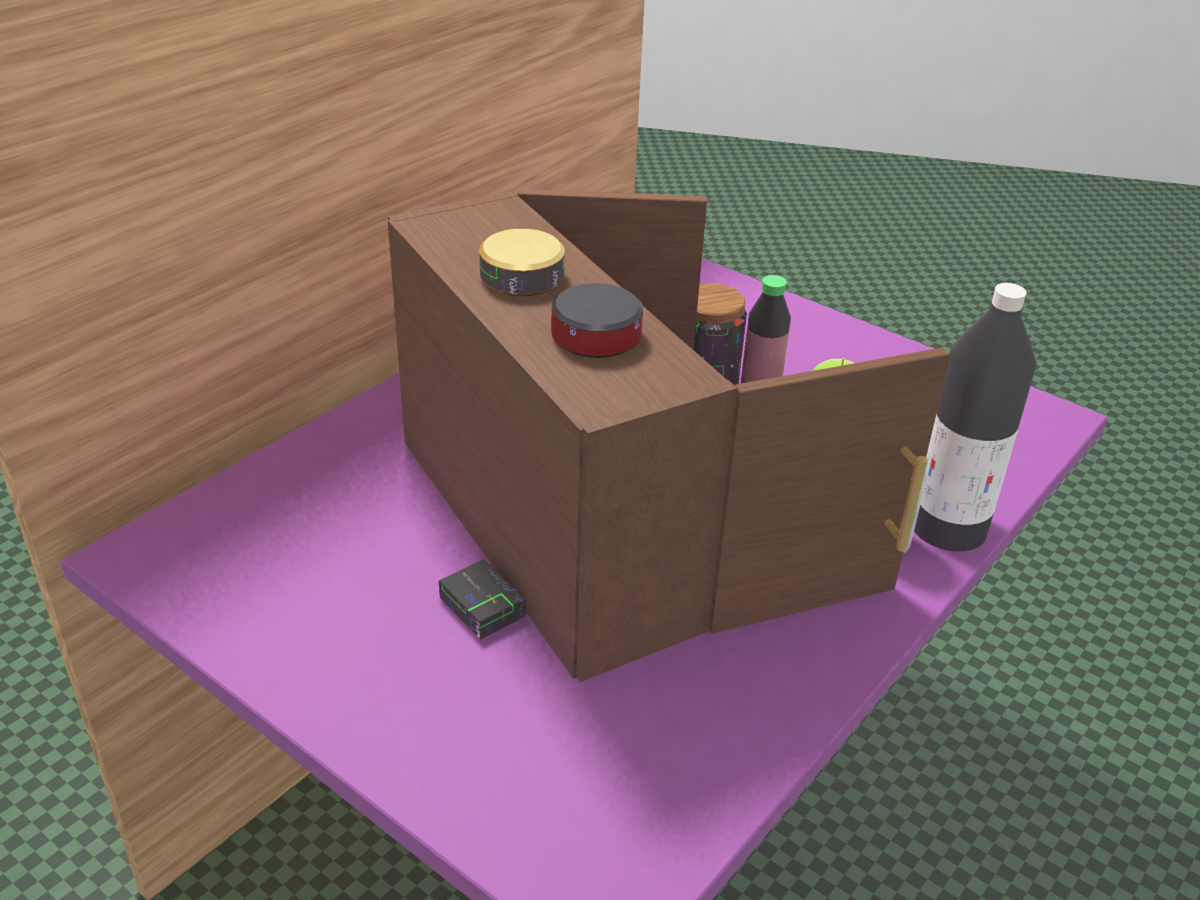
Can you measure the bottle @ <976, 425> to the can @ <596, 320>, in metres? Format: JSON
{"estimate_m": 0.44}

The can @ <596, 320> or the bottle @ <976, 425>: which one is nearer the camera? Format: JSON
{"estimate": "can"}

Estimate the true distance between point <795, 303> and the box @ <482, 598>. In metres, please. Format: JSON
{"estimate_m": 0.79}

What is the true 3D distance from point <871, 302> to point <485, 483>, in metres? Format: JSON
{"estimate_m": 2.09}

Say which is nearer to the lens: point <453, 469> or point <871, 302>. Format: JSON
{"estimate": "point <453, 469>"}

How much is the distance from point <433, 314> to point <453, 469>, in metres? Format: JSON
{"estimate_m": 0.18}

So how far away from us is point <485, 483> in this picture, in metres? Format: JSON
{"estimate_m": 1.29}

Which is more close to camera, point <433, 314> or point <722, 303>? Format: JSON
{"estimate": "point <433, 314>"}

